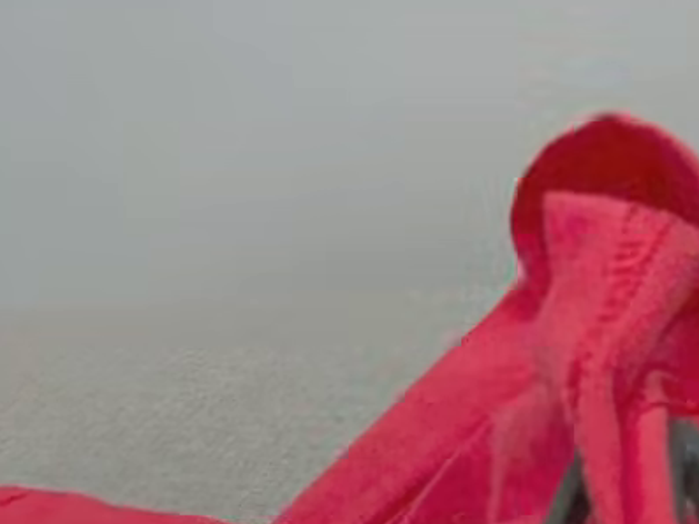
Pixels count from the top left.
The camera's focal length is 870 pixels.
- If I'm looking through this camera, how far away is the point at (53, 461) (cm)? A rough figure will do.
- Around 44 cm.
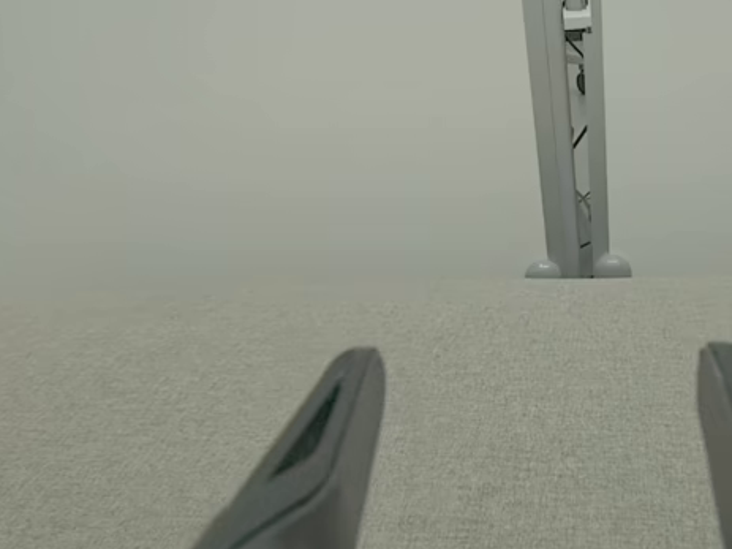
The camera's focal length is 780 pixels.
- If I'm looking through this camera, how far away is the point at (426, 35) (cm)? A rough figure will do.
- Around 74 cm.
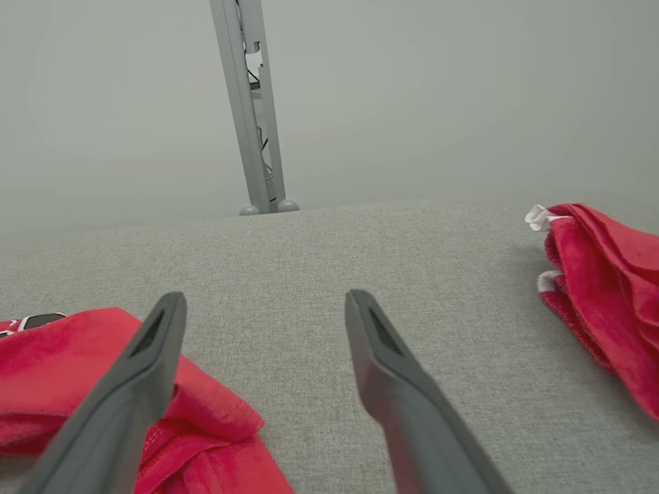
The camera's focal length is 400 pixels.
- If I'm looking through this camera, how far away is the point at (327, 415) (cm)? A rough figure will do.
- Around 21 cm.
